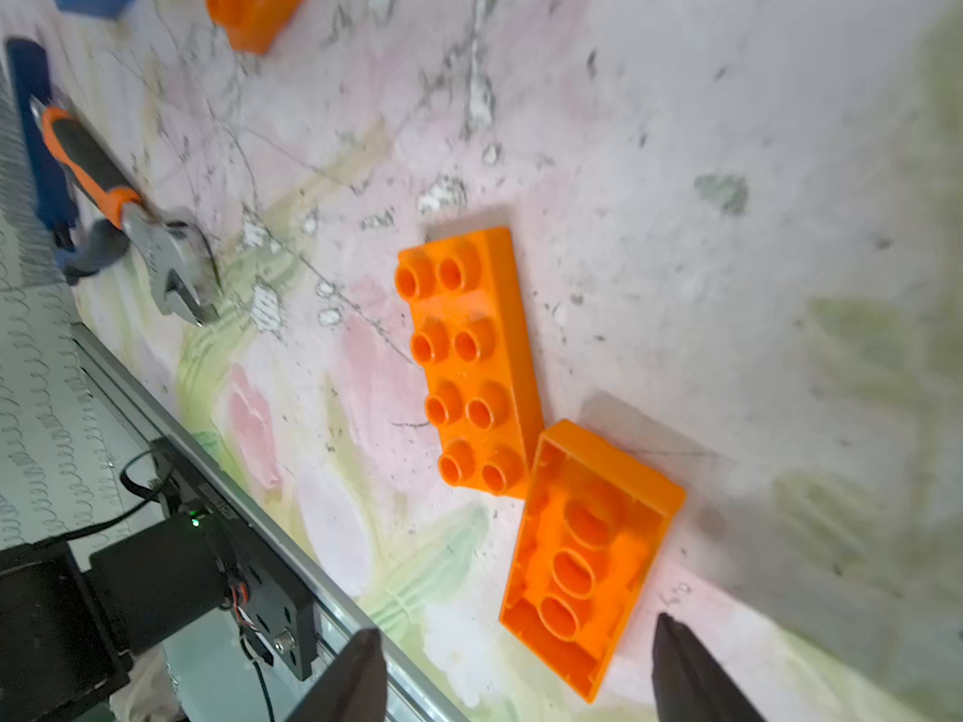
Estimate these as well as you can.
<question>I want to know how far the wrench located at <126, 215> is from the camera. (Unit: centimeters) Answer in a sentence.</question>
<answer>The camera is separated from the wrench located at <126, 215> by 24.5 centimeters.</answer>
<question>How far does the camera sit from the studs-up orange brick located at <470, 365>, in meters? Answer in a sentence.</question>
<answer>The studs-up orange brick located at <470, 365> is at a depth of 0.120 meters.</answer>
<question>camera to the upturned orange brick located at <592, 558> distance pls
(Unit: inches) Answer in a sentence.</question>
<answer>In camera coordinates, the upturned orange brick located at <592, 558> has a depth of 4.4 inches.</answer>
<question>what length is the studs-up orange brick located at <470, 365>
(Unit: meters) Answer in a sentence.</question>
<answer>Lengthwise, the studs-up orange brick located at <470, 365> comes in at around 0.060 meters.</answer>
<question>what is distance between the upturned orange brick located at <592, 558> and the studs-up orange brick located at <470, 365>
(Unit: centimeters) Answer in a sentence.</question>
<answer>The upturned orange brick located at <592, 558> and the studs-up orange brick located at <470, 365> are 5.2 centimeters apart.</answer>
